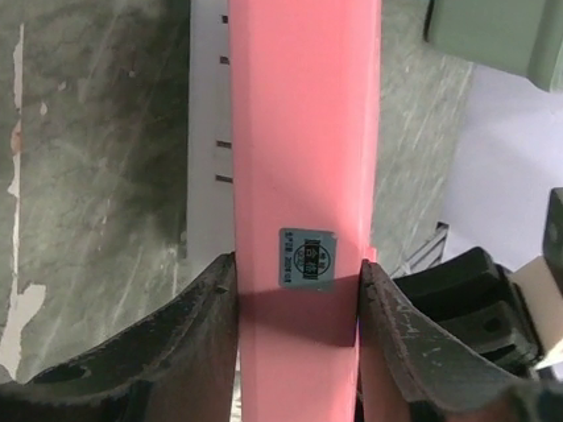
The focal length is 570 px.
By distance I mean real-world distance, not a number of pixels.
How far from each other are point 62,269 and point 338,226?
4.60 inches

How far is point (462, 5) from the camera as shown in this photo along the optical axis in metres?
0.43

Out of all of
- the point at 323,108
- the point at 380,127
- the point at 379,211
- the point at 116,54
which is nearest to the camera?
the point at 323,108

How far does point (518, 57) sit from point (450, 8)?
0.07 metres

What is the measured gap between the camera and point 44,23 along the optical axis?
0.17 metres

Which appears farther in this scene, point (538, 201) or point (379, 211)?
point (538, 201)

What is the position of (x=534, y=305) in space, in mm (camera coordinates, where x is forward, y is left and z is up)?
(255, -117, -44)

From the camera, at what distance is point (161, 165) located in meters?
0.23

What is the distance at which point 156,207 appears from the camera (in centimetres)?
23.5

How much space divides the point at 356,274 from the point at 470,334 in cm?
12.7

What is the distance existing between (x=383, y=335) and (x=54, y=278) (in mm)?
141

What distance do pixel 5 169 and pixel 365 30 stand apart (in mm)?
117

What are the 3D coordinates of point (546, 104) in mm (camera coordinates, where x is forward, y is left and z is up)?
(675, -327, 131)

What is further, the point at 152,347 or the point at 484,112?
the point at 484,112

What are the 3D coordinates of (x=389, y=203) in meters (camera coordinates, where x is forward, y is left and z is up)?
(0.510, -0.098, 0.007)

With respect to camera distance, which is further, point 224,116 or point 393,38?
point 393,38

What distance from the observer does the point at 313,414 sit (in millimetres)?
152

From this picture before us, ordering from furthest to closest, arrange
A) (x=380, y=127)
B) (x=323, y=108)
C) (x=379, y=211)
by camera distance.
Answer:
(x=379, y=211), (x=380, y=127), (x=323, y=108)

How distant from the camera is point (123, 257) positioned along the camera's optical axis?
22.8 centimetres

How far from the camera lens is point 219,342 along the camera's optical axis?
0.11m

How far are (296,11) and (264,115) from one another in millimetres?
22

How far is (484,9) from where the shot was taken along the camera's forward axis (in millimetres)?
416

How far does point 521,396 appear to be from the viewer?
35 millimetres
